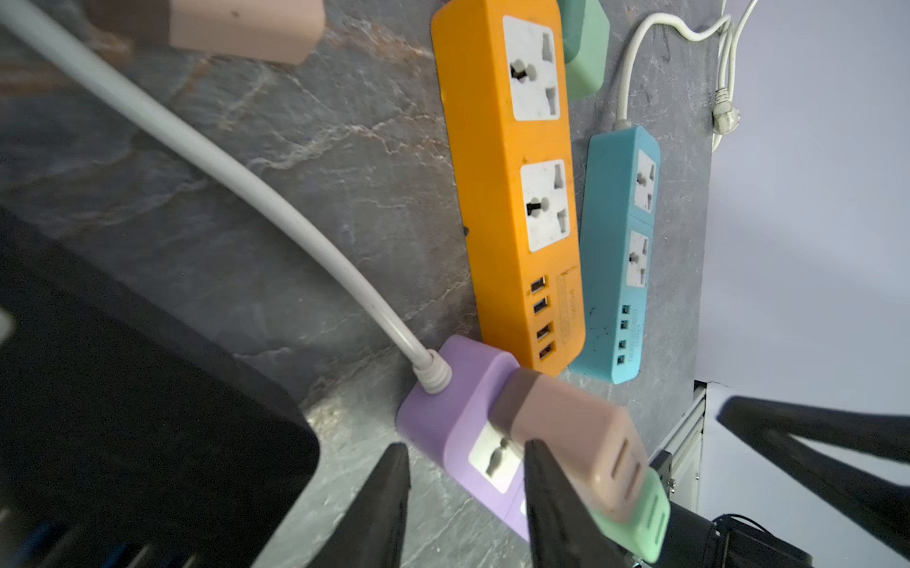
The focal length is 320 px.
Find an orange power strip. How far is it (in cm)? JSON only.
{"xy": [497, 40], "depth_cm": 11.5}
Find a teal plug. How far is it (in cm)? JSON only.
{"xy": [586, 24], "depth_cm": 16.0}
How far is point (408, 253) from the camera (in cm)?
13.3
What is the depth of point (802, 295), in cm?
44.4
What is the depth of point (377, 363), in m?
0.126
